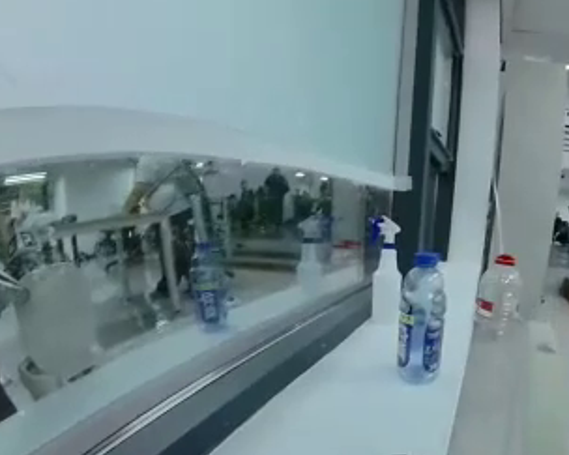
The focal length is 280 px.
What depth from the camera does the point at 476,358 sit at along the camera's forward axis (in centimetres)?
105.5

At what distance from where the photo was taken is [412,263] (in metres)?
1.037

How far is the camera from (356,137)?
82.7cm

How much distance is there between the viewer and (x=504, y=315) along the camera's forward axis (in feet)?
3.891

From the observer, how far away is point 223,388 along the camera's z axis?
0.403 metres

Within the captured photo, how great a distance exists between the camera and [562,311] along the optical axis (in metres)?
1.467

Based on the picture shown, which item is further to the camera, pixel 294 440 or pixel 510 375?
pixel 510 375

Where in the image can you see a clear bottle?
(500,293)

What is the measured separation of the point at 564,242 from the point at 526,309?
15.264ft

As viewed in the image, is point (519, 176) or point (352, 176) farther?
point (519, 176)

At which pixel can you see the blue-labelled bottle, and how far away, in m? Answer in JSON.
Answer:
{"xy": [420, 317], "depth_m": 0.410}

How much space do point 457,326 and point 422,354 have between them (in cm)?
35.7

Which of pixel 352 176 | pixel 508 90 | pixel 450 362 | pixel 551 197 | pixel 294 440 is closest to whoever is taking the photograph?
pixel 294 440

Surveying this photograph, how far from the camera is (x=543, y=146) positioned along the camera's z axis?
1365 millimetres

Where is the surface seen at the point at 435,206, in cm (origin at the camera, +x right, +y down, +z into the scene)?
(100.7, -19.4, 182.3)

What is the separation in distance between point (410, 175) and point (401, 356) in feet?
2.629

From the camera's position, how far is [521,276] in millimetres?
1429

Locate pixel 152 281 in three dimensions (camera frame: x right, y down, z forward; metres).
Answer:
(-0.198, 0.069, 0.437)

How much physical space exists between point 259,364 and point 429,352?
302mm
